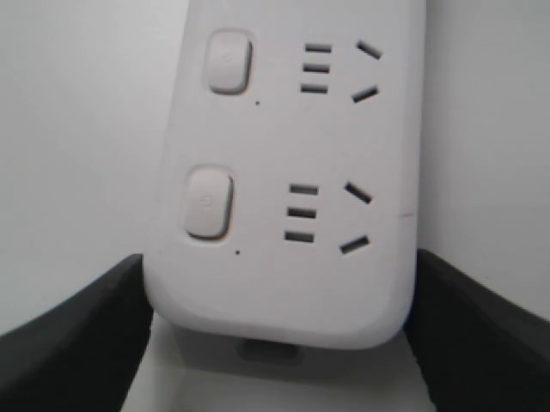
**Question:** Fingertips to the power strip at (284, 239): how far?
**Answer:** Approximately 22 mm

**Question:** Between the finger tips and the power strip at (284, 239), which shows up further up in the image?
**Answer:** The power strip at (284, 239)

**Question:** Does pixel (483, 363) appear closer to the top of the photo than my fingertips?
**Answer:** No

